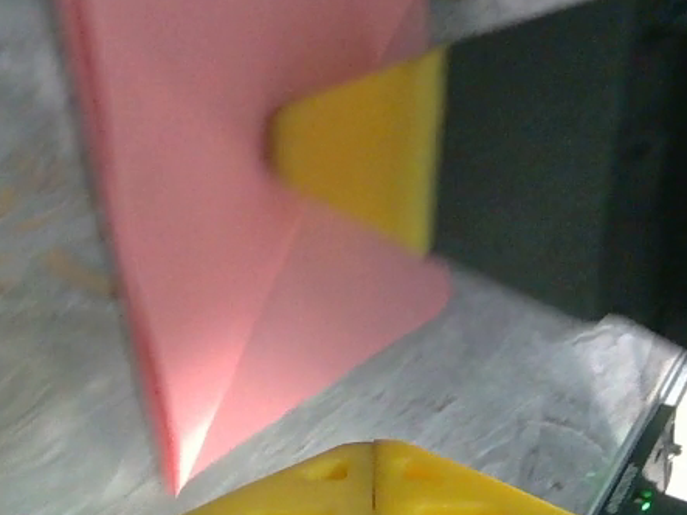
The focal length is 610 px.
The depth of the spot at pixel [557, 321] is 26.1 centimeters.
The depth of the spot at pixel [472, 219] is 10.3 centimeters.
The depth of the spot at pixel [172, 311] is 11.5 centimeters.
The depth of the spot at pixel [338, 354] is 15.3 centimeters.
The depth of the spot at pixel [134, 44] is 10.2 centimeters.
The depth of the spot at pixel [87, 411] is 10.5 centimeters.
